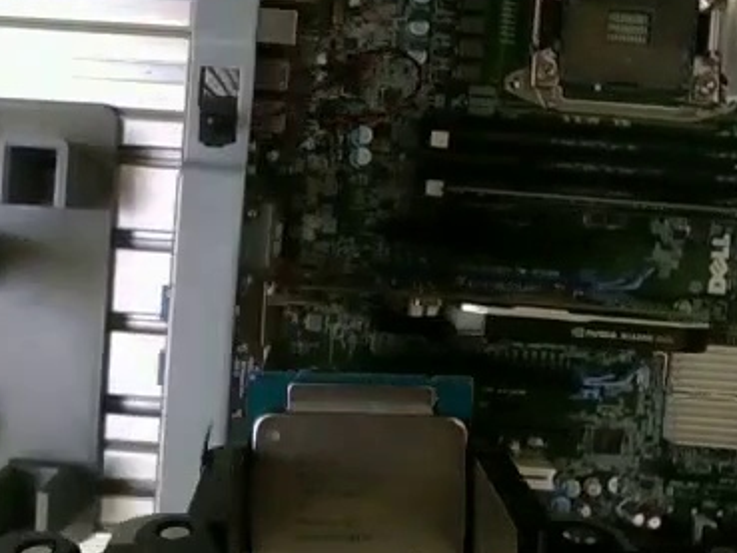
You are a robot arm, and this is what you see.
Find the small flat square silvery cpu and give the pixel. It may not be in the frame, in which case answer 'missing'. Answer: <356, 496>
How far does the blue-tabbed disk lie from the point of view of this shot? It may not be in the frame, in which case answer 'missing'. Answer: missing
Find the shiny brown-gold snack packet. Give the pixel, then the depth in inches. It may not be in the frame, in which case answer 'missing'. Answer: missing
